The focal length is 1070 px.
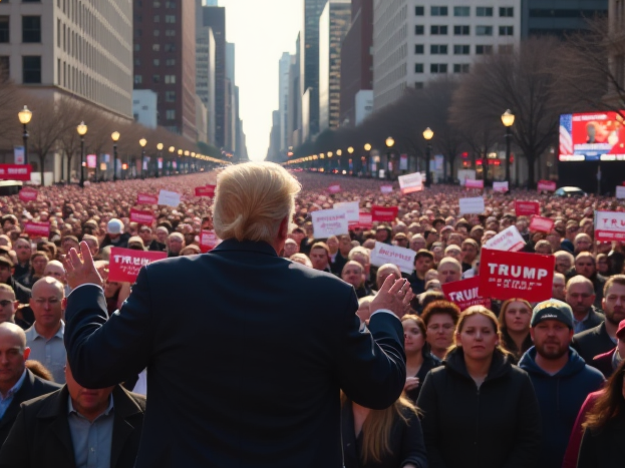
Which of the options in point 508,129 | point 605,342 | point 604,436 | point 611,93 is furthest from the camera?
point 611,93

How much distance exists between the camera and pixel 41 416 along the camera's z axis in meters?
5.64

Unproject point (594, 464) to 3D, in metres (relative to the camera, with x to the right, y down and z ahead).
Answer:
(1.61, 1.32, 6.21)

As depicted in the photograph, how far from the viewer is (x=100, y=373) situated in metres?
3.65

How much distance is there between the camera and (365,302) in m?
6.95

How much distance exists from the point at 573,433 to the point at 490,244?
10.4 metres

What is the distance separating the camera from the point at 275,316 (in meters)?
3.57

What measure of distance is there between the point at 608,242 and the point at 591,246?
50 cm

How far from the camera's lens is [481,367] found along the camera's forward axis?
22.9 ft

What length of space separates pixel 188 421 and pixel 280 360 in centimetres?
38

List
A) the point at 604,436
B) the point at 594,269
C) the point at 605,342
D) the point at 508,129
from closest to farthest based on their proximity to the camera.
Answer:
the point at 604,436
the point at 605,342
the point at 594,269
the point at 508,129

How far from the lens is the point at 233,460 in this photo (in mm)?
3552

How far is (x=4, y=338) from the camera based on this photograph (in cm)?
664

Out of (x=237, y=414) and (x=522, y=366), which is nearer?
(x=237, y=414)

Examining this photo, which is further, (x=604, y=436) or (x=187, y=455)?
(x=604, y=436)

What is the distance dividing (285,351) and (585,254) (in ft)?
38.5

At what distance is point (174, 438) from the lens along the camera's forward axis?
3607mm

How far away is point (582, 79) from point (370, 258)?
54.3 meters

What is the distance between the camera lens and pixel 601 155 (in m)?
68.4

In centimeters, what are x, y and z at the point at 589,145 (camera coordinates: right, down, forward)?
(1755, -560, 6896)

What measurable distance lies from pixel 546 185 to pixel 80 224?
26504 millimetres

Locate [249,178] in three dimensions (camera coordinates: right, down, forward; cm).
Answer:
(-22, -19, 373)

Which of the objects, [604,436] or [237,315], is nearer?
[237,315]
